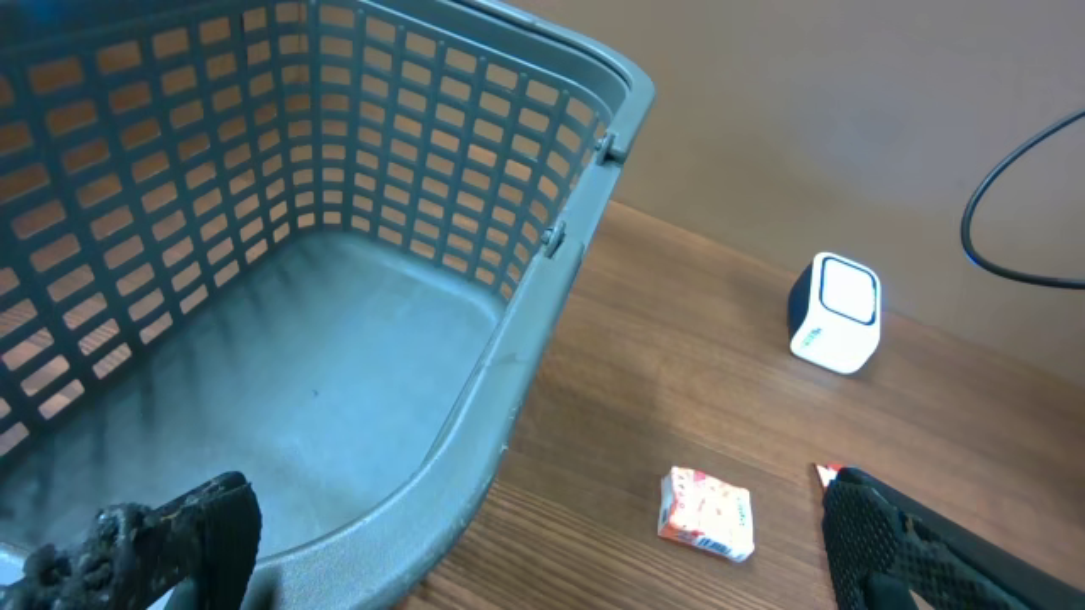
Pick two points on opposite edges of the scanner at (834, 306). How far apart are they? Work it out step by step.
Real size ~ 14.3 cm
Edge pixels: (834, 255), (834, 371)
Size in the image = 371 - 255 = 116 px
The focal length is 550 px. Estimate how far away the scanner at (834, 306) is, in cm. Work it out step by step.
Depth = focal length * real size / size in the image = 550 * 14.3 / 116 = 67.8 cm
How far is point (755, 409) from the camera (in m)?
0.575
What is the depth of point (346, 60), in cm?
45.1
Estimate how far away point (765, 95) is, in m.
0.672
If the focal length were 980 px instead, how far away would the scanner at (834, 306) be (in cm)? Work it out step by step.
Depth = focal length * real size / size in the image = 980 * 14.3 / 116 = 120.8 cm
